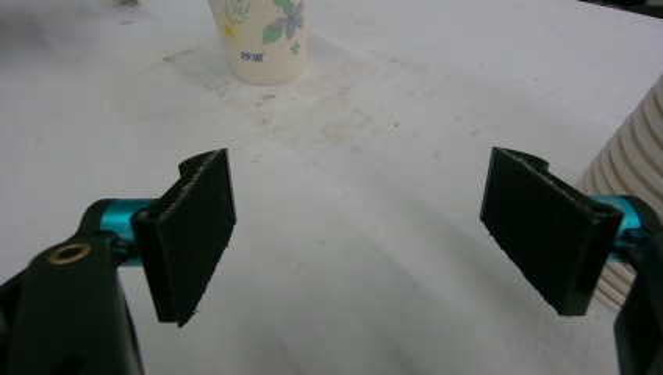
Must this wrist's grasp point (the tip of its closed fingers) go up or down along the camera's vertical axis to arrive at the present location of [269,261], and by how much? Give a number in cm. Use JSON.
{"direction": "down", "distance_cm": 2.2}

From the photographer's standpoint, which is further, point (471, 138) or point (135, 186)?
point (471, 138)

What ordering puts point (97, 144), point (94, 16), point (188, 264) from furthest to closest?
1. point (94, 16)
2. point (97, 144)
3. point (188, 264)

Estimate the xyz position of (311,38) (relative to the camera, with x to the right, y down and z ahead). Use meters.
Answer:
(-0.015, -0.125, 0.282)

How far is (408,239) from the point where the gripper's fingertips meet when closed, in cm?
4.3

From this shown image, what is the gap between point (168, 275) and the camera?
71mm

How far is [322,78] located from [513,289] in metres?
0.17

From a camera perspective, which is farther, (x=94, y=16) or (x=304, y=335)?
(x=94, y=16)

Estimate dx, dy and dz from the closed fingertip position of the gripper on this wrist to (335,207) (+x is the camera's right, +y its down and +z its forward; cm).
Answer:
(-0.7, 0.0, 4.5)

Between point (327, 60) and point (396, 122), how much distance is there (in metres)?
0.09

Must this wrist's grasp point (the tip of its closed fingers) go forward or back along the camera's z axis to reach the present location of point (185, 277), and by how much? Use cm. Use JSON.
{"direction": "back", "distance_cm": 3.4}

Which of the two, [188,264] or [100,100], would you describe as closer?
[188,264]

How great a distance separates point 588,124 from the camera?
0.661 feet

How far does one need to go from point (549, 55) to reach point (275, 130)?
8.83 inches

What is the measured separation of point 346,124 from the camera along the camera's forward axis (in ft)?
0.66

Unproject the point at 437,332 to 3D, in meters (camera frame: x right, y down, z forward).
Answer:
(0.037, 0.050, 0.118)

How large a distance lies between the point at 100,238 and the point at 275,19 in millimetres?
171

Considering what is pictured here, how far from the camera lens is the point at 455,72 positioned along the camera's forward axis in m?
0.24

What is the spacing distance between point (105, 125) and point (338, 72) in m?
0.15

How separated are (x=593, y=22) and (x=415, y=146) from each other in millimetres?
262

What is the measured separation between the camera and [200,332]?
0.387 feet

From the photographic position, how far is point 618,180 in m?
0.11

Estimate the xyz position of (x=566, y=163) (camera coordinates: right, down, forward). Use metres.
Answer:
(0.125, -0.013, 0.178)

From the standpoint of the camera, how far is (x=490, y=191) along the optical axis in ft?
0.34

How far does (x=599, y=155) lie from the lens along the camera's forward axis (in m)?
0.13

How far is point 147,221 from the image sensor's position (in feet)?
0.22

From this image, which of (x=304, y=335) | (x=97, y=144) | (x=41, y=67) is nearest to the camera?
(x=304, y=335)
